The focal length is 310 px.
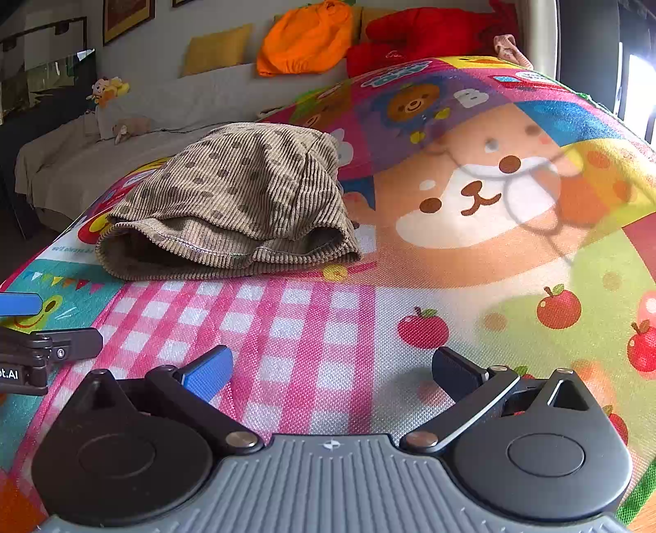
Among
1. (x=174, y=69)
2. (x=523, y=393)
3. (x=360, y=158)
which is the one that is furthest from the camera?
(x=174, y=69)

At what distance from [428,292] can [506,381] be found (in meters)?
0.119

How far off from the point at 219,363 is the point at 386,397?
79mm

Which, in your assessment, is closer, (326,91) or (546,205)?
(546,205)

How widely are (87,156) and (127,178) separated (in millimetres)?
868

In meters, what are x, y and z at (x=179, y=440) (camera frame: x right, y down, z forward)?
(-0.031, 0.032, 0.050)

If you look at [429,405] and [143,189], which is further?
[143,189]

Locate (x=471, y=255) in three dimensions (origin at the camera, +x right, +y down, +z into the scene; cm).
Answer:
(10.3, -1.7, 21.0)

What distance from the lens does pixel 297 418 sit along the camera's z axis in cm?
12.9

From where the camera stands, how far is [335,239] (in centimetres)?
20.6

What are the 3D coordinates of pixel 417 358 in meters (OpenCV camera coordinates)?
(0.045, 0.042, 0.155)

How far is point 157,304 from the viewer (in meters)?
0.185

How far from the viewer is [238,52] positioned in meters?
1.090

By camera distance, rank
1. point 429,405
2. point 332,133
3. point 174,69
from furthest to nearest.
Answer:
point 174,69 → point 332,133 → point 429,405

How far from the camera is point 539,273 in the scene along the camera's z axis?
0.170m

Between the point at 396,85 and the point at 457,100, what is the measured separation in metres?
0.148

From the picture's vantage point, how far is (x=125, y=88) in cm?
141.7

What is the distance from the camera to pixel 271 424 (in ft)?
0.412

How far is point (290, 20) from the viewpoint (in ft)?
2.942

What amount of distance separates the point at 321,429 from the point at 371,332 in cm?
6.5

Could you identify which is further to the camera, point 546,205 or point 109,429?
point 546,205

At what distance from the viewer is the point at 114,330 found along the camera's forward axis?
164 millimetres

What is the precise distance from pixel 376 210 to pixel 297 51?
0.973m
